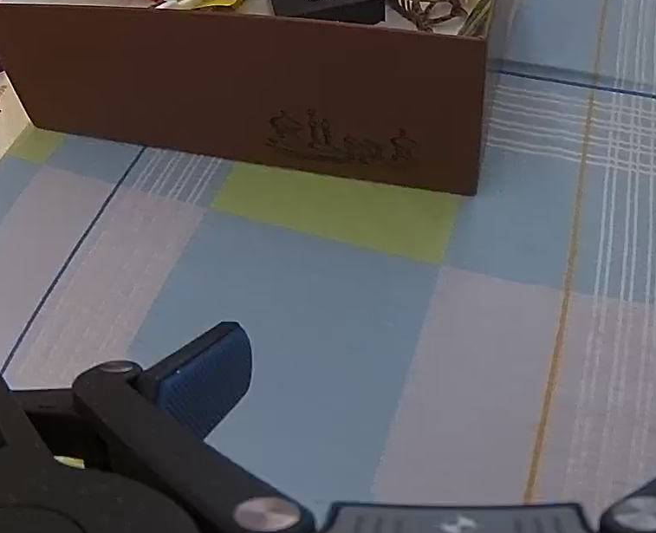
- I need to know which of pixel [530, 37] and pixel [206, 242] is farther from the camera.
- I think pixel [530, 37].
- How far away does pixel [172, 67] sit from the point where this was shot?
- Close to 357 millimetres.
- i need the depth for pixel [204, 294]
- Pixel [204, 294] sits about 361 millimetres away.
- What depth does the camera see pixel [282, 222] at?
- Estimated at 382 millimetres.
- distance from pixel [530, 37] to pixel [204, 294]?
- 303 millimetres or so.
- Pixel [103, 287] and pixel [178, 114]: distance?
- That's roughly 116 millimetres.
